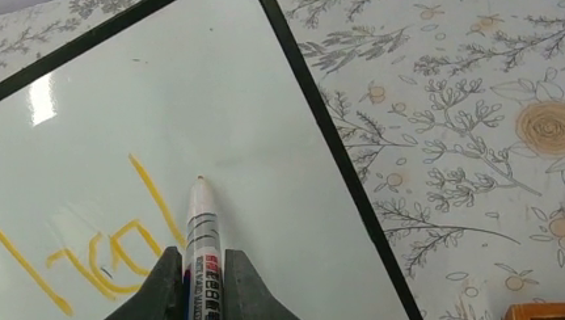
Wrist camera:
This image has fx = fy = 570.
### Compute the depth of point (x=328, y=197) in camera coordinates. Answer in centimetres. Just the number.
23.3

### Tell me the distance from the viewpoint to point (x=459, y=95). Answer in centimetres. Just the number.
38.6

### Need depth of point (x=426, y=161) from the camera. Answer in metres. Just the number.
0.366

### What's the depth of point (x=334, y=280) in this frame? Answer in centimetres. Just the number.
24.8

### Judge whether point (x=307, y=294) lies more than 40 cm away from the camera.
No.

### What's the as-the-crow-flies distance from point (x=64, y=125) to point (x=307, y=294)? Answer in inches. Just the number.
4.9

